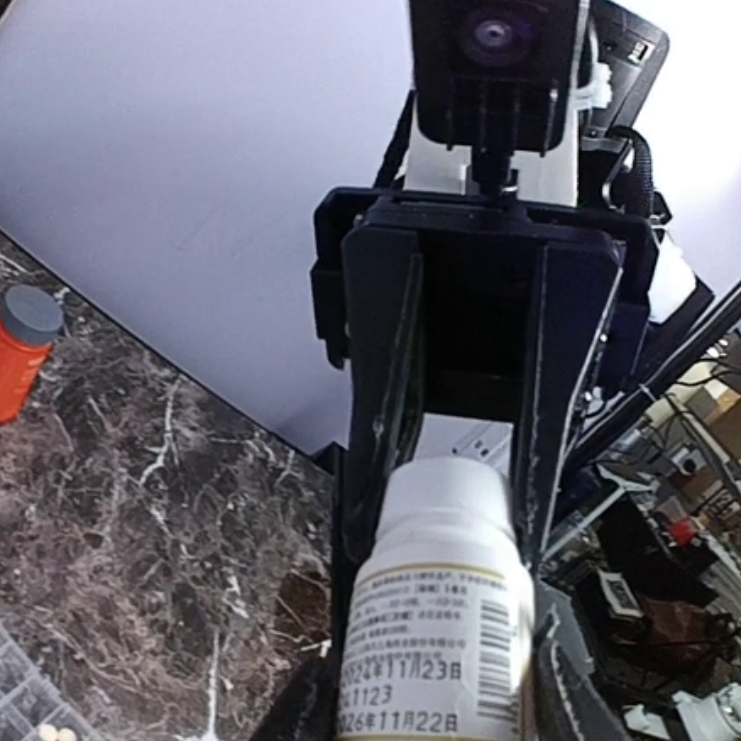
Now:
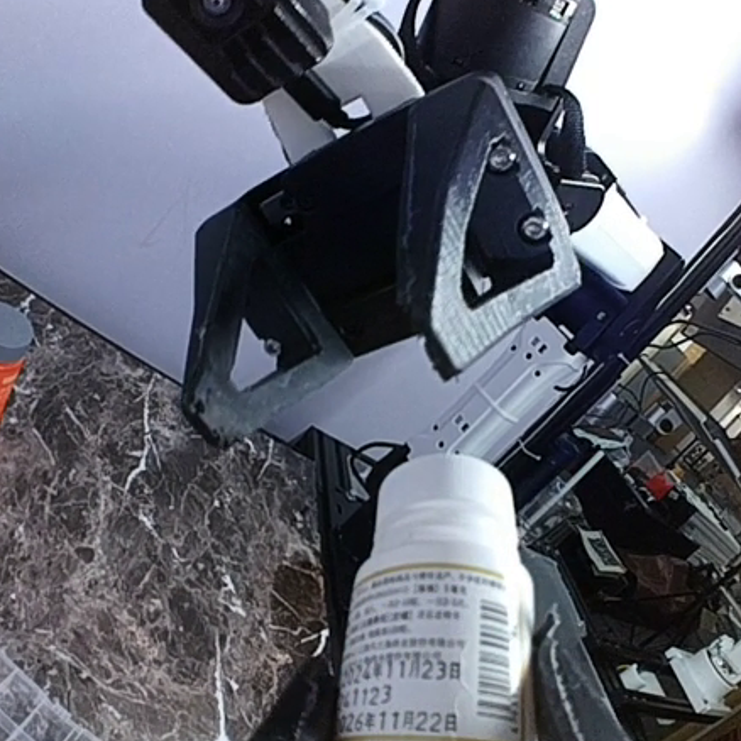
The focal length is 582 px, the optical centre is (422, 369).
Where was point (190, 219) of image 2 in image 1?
[225, 230]
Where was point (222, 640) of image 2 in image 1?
[221, 639]
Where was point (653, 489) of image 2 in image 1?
[676, 535]
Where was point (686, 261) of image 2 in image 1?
[717, 297]
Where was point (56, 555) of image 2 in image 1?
[64, 538]
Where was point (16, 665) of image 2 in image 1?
[11, 638]
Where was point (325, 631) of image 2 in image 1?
[327, 642]
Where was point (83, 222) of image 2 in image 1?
[122, 221]
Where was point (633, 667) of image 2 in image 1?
[639, 708]
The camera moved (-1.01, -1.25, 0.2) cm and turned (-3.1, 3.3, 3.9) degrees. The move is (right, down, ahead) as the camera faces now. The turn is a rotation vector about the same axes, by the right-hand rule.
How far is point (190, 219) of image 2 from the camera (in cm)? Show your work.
Same point in image 1: (225, 230)
Lens distortion: too large to triangulate
Depth ~ 63.0 cm
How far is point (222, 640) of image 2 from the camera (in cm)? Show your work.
Same point in image 1: (221, 639)
Lens distortion: too large to triangulate
Depth ~ 41.9 cm
